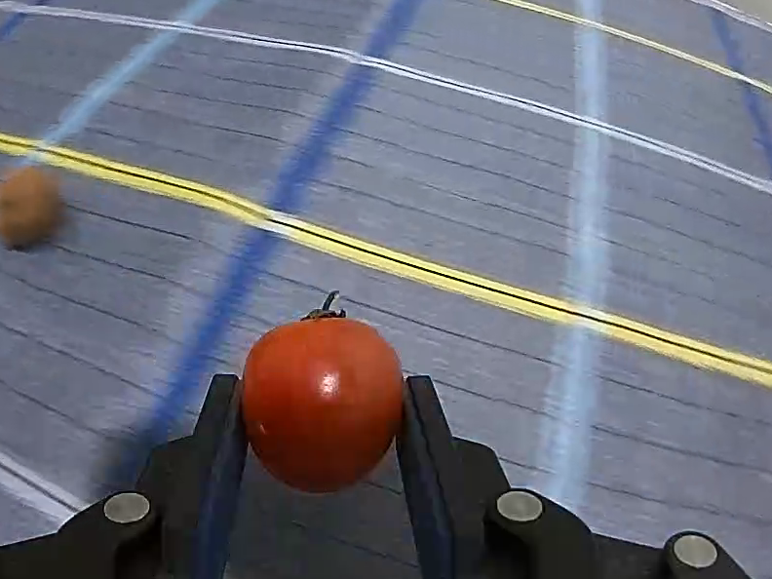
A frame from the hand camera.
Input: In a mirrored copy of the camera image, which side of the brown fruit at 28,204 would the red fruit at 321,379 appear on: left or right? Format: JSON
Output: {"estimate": "left"}
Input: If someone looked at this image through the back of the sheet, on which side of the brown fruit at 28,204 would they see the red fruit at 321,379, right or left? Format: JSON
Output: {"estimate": "left"}
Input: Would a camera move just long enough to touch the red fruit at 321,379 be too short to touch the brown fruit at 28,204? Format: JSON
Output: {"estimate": "yes"}
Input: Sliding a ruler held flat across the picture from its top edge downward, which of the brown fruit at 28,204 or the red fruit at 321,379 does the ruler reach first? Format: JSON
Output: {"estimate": "the brown fruit"}
